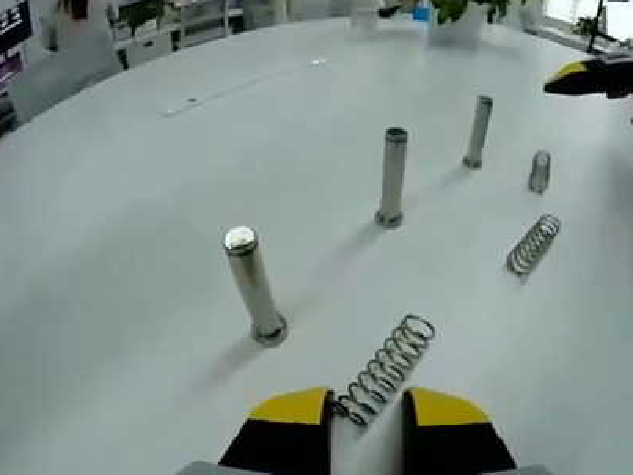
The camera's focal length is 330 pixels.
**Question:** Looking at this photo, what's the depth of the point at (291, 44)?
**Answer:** 26.8 in

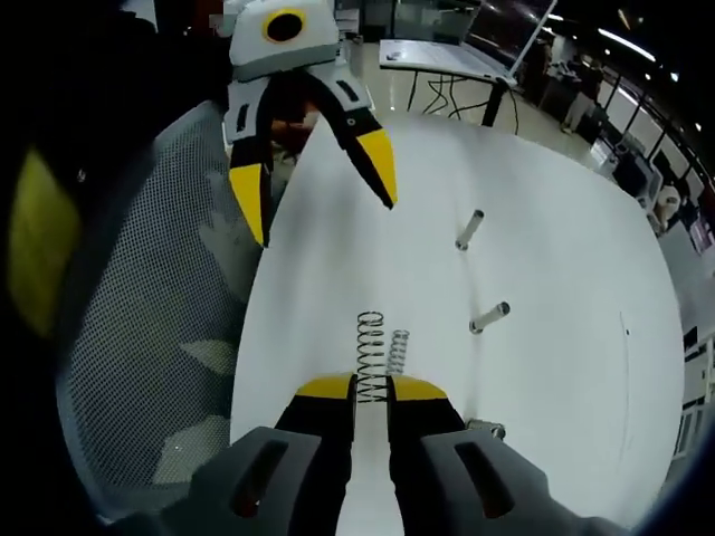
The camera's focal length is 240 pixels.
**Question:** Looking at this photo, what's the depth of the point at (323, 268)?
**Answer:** 9.9 in

